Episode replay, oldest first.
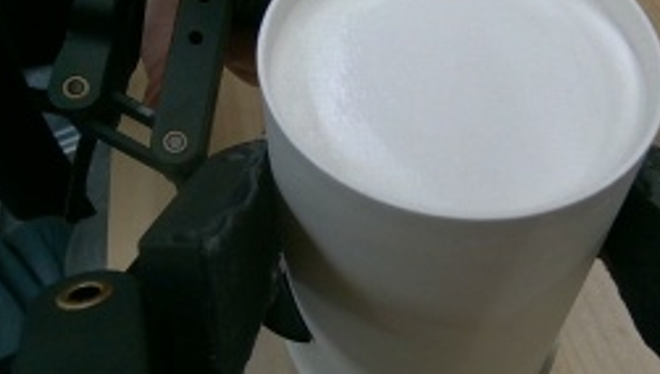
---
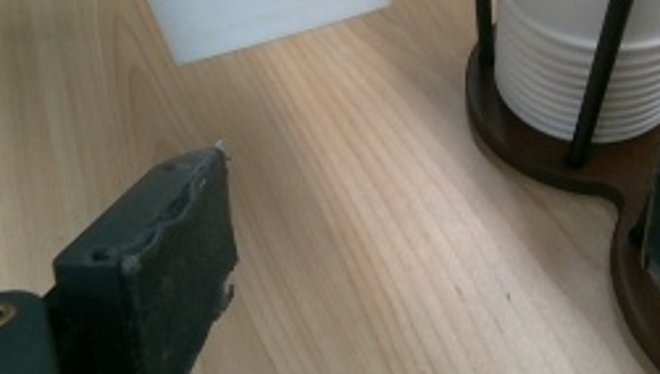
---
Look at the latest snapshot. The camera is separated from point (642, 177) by 0.200 m.
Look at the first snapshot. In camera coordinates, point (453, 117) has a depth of 0.073 m.
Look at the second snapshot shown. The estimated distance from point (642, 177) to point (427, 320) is 0.095 m.
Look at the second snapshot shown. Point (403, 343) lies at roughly 0.197 m from the camera.
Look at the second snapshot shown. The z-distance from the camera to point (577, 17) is 0.170 m.
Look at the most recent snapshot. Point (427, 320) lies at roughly 0.200 m from the camera.
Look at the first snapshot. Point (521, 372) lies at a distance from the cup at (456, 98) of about 0.051 m.
